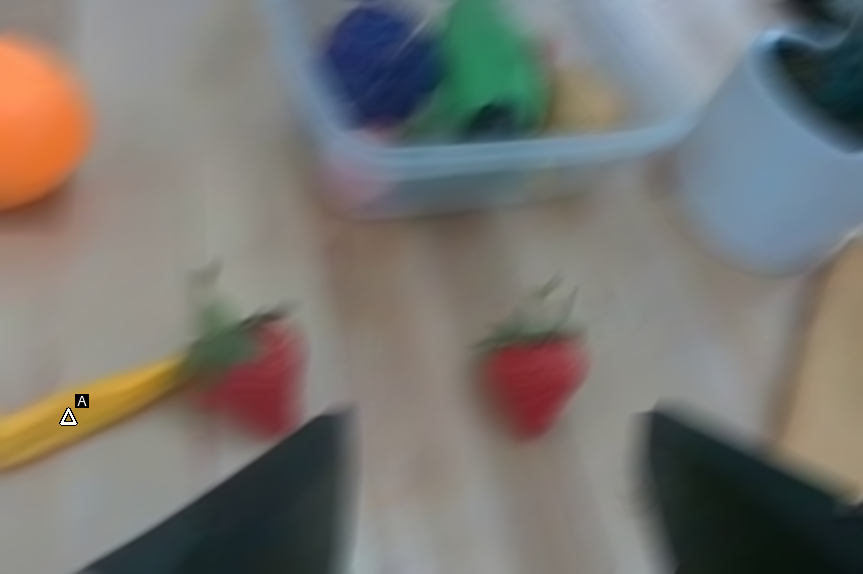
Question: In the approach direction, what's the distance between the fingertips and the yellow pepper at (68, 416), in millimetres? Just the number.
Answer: 87

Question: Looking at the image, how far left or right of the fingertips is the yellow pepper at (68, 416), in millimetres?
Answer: 114 left

